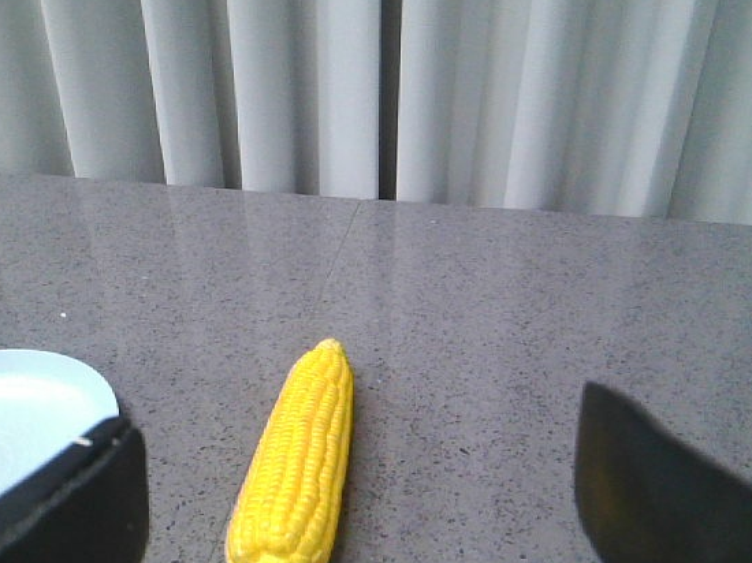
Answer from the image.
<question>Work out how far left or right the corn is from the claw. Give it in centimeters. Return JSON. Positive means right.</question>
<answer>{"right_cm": -3.5}</answer>
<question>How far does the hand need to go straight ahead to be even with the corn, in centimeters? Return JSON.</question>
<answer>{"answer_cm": 15.1}</answer>
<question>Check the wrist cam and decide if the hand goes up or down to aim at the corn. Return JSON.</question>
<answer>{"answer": "down"}</answer>
